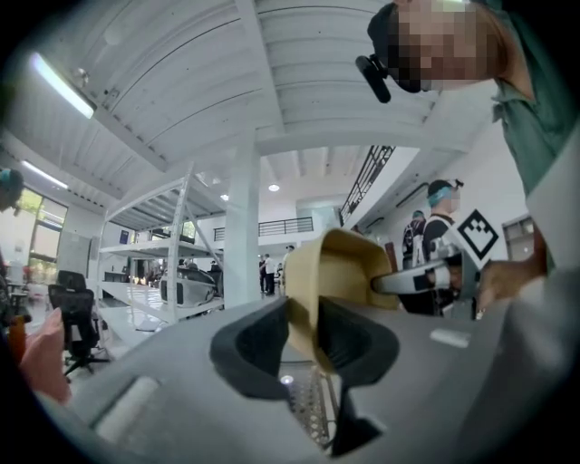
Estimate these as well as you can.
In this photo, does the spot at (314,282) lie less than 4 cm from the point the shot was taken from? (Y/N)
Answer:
N
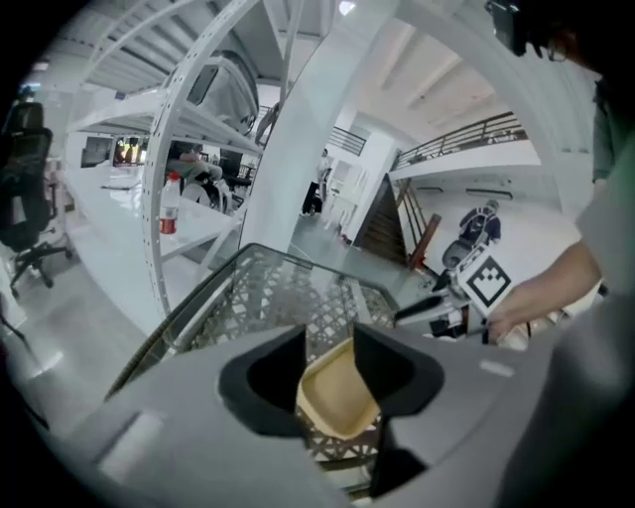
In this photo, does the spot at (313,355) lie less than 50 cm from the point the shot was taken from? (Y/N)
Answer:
Y
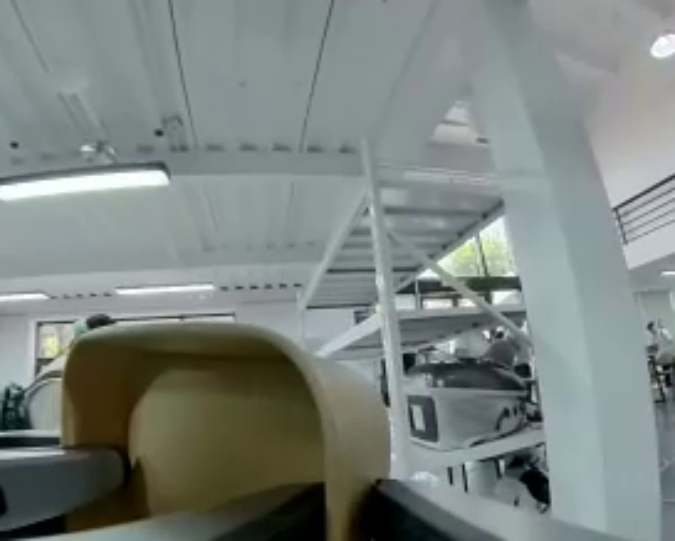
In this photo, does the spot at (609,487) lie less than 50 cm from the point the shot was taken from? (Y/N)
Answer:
N
